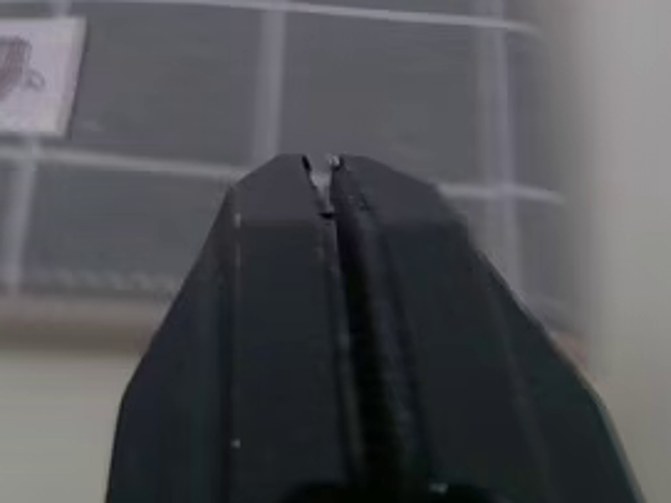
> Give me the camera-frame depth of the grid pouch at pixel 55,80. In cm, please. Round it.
Approx. 17 centimetres
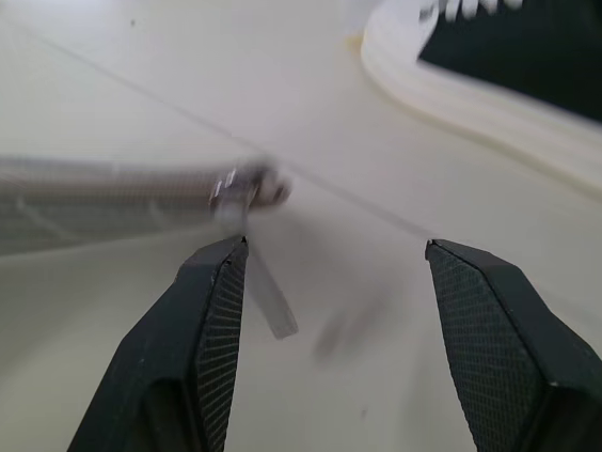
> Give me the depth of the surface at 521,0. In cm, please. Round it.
Approx. 26 centimetres
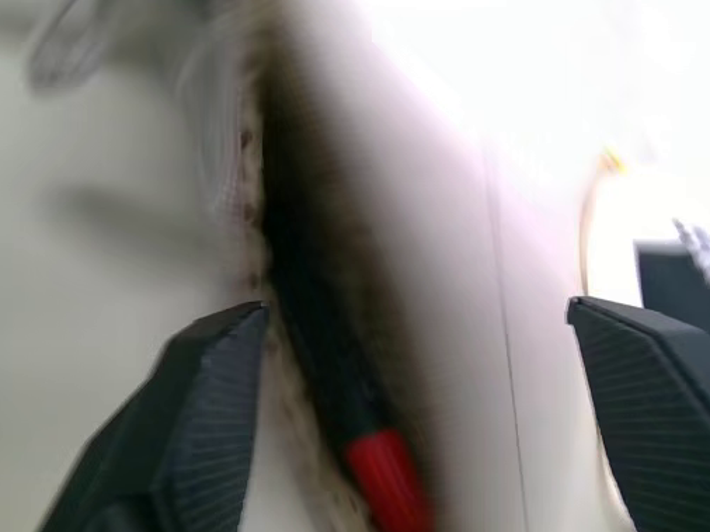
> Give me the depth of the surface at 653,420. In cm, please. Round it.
Approx. 7 centimetres
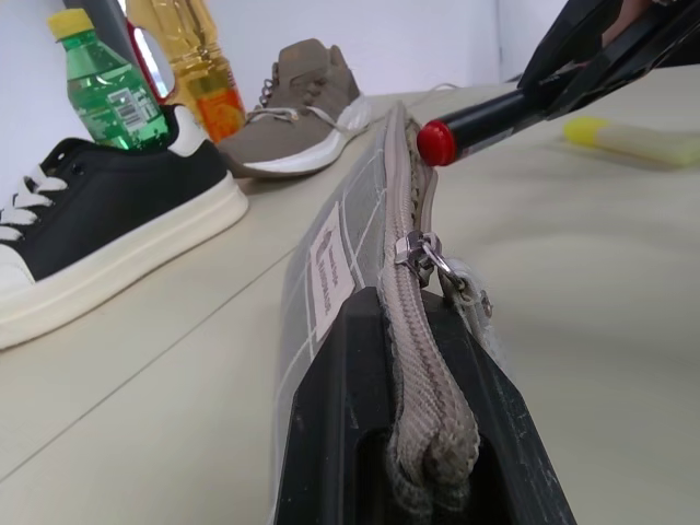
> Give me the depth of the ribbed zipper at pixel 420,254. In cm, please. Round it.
Approx. 8 centimetres
